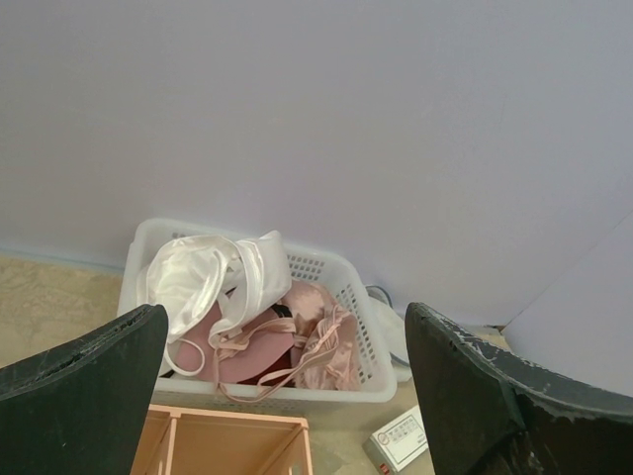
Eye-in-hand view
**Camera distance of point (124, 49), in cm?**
I'd estimate 44.8 centimeters.

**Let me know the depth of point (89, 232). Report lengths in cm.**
It's about 59.4 centimeters away.

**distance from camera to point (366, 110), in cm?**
About 54.9 centimeters from the camera.

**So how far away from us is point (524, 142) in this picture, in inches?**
Estimated at 25.0 inches.

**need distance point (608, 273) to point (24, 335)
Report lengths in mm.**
About 967 millimeters.

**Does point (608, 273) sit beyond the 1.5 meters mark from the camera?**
No.

